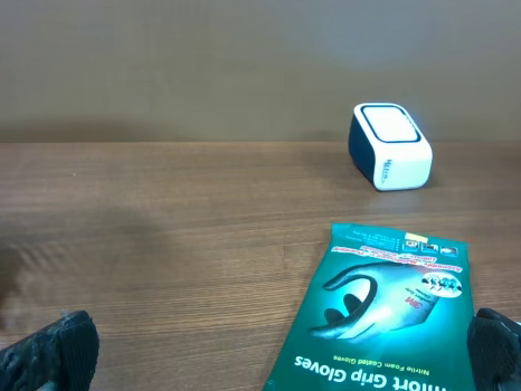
In photo terms, if a rope tied to the white barcode scanner is pulled leftwards, does the white barcode scanner move toward the centre or away from the centre?
toward the centre
Suppose the left side of the image were blacked out. Would the white barcode scanner be hidden?
no
